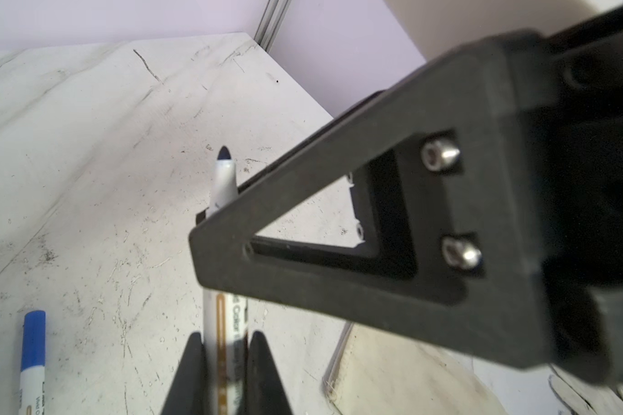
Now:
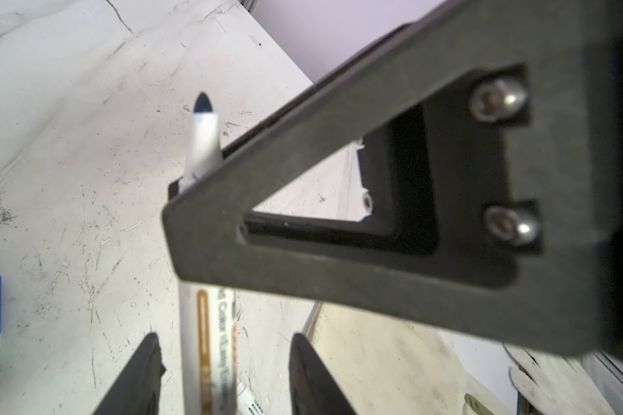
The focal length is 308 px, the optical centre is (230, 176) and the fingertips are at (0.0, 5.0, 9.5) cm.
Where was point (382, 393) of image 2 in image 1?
out of view
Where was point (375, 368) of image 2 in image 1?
[405, 409]
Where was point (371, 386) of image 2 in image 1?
out of view
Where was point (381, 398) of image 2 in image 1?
out of view
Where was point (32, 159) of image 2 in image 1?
[71, 202]
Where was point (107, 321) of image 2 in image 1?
[138, 355]
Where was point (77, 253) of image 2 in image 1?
[111, 290]
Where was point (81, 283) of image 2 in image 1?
[115, 318]
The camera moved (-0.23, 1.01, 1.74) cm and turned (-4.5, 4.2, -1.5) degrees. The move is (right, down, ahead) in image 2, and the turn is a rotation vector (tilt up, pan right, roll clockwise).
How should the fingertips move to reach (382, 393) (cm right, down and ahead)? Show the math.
Same point in image 1: out of view, so can't triangulate
Estimated depth: about 27.6 cm
Right of the camera: about 13.8 cm
Down from the camera: about 18.3 cm
From the fingertips = (right, down, depth) - fingertips = (13.8, 18.3, 27.6) - (0.0, 5.0, 9.5) = (13.8, 13.3, 18.1) cm
Between the fingers? no
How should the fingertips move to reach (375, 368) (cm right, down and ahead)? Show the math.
Same point in image 1: (405, 409)
Lens distortion: small, but non-square pixels can throw off triangulation
Estimated depth: about 28.6 cm
Right of the camera: about 13.5 cm
Down from the camera: about 16.8 cm
From the fingertips = (right, down, depth) - fingertips = (13.5, 16.8, 28.6) - (0.0, 5.0, 9.5) = (13.5, 11.8, 19.1) cm
Between the fingers? no
